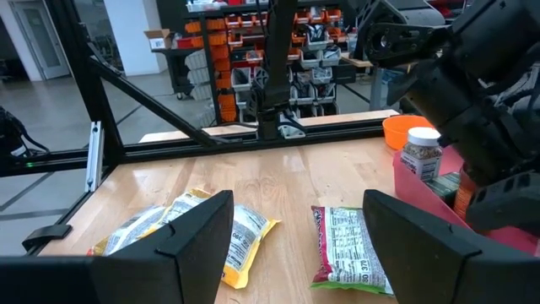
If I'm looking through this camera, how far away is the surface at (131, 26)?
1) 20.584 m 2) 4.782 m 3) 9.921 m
2
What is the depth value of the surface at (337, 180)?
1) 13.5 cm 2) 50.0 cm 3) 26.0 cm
2
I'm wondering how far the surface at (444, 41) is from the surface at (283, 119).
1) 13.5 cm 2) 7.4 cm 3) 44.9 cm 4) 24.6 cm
3
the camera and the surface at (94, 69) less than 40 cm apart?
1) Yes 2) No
2
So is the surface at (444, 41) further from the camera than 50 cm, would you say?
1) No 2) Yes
1
